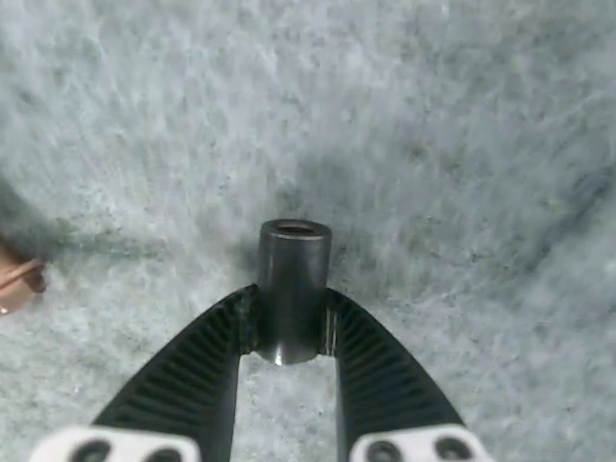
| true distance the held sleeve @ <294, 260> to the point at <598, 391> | 0.112 m |
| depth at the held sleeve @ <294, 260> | 0.107 m |
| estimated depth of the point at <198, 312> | 0.134 m |
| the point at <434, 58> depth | 0.108 m |
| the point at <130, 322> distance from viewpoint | 0.136 m |
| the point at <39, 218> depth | 0.125 m |
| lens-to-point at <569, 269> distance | 0.127 m |
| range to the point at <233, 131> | 0.116 m |
